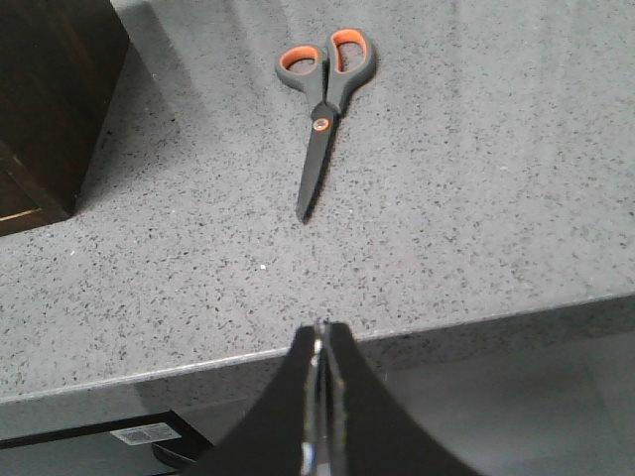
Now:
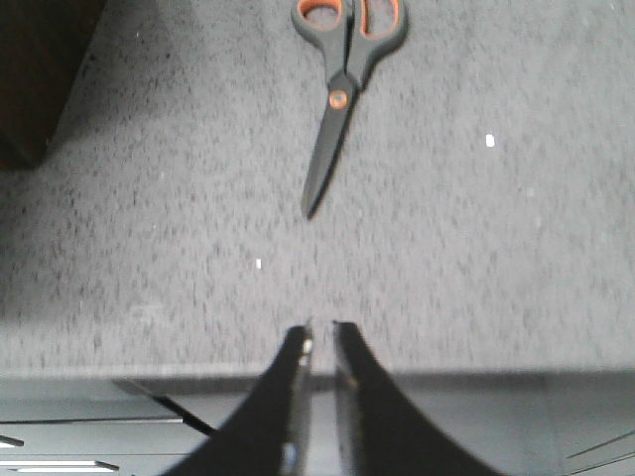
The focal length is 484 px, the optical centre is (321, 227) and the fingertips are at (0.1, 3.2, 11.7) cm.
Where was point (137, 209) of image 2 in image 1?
[152, 241]
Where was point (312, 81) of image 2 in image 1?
[298, 117]
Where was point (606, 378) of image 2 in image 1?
[605, 310]
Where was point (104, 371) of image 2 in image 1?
[130, 375]
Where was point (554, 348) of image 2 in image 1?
[544, 287]
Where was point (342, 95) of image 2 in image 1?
[324, 121]
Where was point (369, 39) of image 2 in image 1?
[344, 75]
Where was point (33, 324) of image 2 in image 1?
[65, 349]
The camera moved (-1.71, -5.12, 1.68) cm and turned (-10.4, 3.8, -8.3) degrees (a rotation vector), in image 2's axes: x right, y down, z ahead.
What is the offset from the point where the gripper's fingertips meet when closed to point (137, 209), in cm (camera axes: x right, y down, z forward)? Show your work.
In image 1: (152, 241)
Lens distortion: small
With the camera's turn undone = (152, 241) rotated by (10.4, -3.8, 8.3) degrees = (118, 124)
Shift in y = 124 - 209 = -85 px
Pixels from centre = 124 - 227 = -103 px
Depth = (focal length * move down - pixels from centre * move ahead) / shift = (484 * (-5.12) - (-103) * 1.68) / (-85) = (-2478.08 - (-173.04)) / (-85) = -2305.04 / (-85) = 27.1 cm
Right of the camera = (x - centre x) * depth / focal length = (137 - 321) * 27.1 / 484 = -10.3 cm
Down from the camera = (y - centre y) * depth / focal length = (209 - 227) * 27.1 / 484 = -1.0 cm
From the fingertips = (right, down, depth) - fingertips = (-10.3, -1.0, 27.1) - (0.1, 3.2, 11.7) = (-10.4, -4.2, 15.4) cm
Between the fingers? no
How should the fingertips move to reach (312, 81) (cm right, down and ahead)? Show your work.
In image 1: (298, 117)
Lens distortion: small
With the camera's turn undone = (298, 117) rotated by (10.4, -3.8, 8.3) degrees = (287, 14)
Shift in y = 14 - 81 = -67 px
Pixels from centre = 14 - 227 = -213 px
Depth = (focal length * move down - pixels from centre * move ahead) / shift = (484 * (-5.12) - (-213) * 1.68) / (-67) = (-2478.08 - (-357.84)) / (-67) = -2120.24 / (-67) = 31.6 cm
Right of the camera = (x - centre x) * depth / focal length = (312 - 321) * 31.6 / 484 = -0.6 cm
Down from the camera = (y - centre y) * depth / focal length = (81 - 227) * 31.6 / 484 = -9.5 cm
From the fingertips = (right, down, depth) - fingertips = (-0.6, -9.5, 31.6) - (0.1, 3.2, 11.7) = (-0.7, -12.7, 19.9) cm
Between the fingers? no
